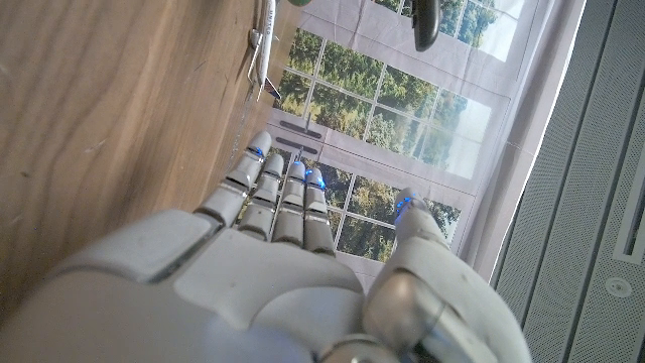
Please compute the straight-line distance between the spot at <251, 110> and the spot at <284, 47>. Measure in centimetres. -> 22.6
Could you work out the distance between the spot at <271, 276> and the spot at <539, 325>? Measure in centimetres. -> 160.7
i need the depth for the spot at <117, 169>
Measure in centimetres. -> 14.2
